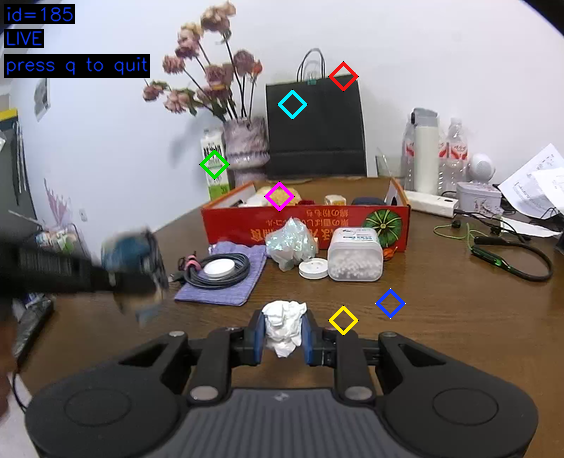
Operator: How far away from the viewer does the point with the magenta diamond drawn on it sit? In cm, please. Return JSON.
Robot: {"estimate_cm": 54.4}
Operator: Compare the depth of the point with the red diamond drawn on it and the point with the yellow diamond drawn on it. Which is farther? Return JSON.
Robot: {"estimate": "point with the red diamond drawn on it"}
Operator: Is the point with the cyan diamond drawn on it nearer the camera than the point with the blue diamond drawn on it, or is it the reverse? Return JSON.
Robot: {"estimate": "point with the blue diamond drawn on it"}
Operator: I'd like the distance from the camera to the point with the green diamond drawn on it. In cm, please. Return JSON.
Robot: {"estimate_cm": 74.5}
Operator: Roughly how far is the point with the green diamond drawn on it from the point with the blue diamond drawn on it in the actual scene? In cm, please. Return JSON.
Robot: {"estimate_cm": 66.8}
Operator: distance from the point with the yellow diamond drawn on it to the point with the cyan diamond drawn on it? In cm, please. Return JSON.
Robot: {"estimate_cm": 56.7}
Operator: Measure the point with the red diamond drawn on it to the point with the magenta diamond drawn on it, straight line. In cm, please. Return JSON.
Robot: {"estimate_cm": 34.2}
